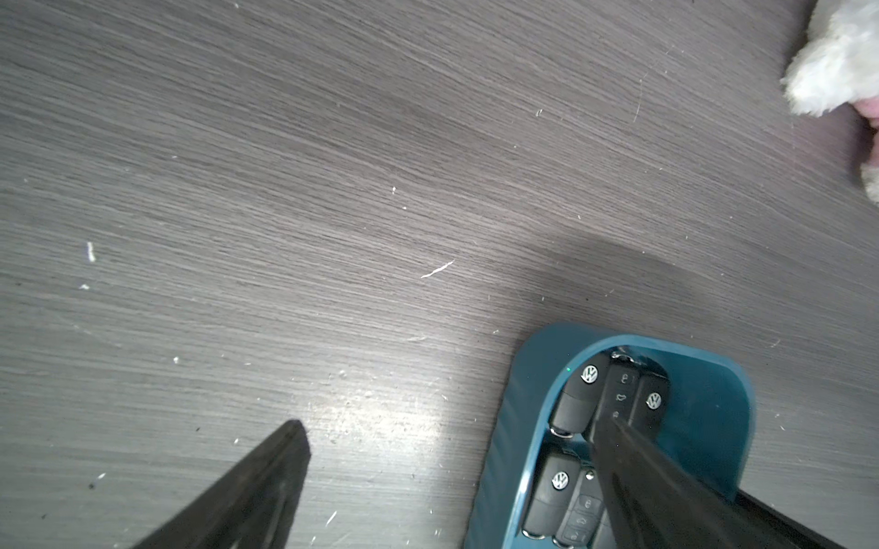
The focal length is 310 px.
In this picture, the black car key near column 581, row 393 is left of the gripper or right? Right.
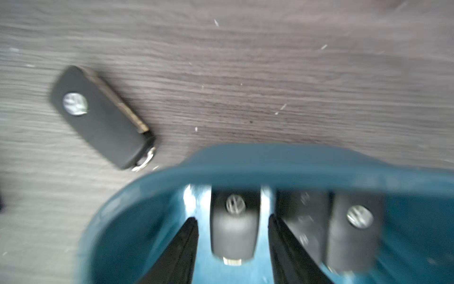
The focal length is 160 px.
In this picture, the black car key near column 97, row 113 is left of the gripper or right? Left.
